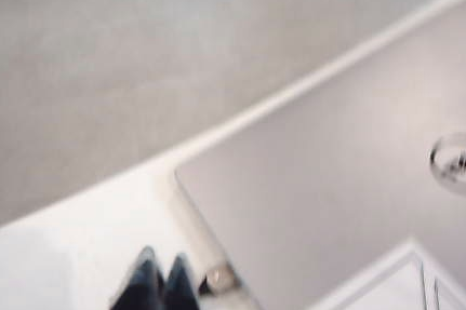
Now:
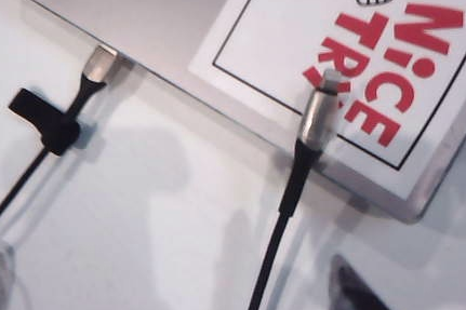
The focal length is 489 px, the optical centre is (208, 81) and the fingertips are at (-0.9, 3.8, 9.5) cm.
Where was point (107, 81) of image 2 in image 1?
[220, 293]
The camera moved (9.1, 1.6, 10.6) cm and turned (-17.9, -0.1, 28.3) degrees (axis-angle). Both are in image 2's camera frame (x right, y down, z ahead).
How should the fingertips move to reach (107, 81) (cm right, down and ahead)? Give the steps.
In image 1: (220, 293)
Lens distortion: small
Without the rotation = (220, 293) rotated by (17.9, 0.1, -28.3) degrees = (276, 106)
Shift in x = 276 − 107 = 169 px
Pixels from centre = 276 − 208 = 68 px
Depth = (focal length × move right − pixels from centre × move ahead) ÷ shift = (489 × 9.1 − 68 × 10.6) ÷ 169 = (4449.9 − 720.8) ÷ 169 = 3729.1 ÷ 169 = 22.1 cm
Right of the camera = (x − centre x) × depth ÷ focal length = (107 − 208) × 22.1 ÷ 489 = -4.6 cm
Down from the camera = (y − centre y) × depth ÷ focal length = (81 − 81) × 22.1 ÷ 489 = 0.0 cm
From the fingertips = (right, down, depth) − fingertips = (-4.6, 0.0, 22.1) − (-0.9, 3.8, 9.5) = (-3.7, -3.8, 12.6) cm
Would closing now pinch that exact spot? no
